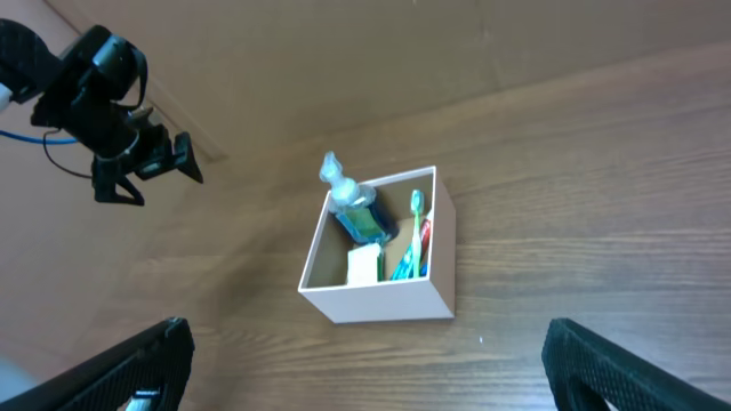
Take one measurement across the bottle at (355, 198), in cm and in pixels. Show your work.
Real size ≈ 6.9 cm
Edge pixels: (336, 215), (370, 186)
Size in pixels = √((370 - 336)² + (215 - 186)²) = 45 px
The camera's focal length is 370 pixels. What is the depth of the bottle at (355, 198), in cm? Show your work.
Distance from the camera = focal length × real size / size in pixels = 370 × 6.9 / 45 = 56.7 cm
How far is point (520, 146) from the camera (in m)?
0.63
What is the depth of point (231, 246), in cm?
83.7
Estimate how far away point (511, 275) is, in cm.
48.4
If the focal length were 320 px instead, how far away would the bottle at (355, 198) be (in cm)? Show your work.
Distance from the camera = focal length × real size / size in pixels = 320 × 6.9 / 45 = 49.1 cm
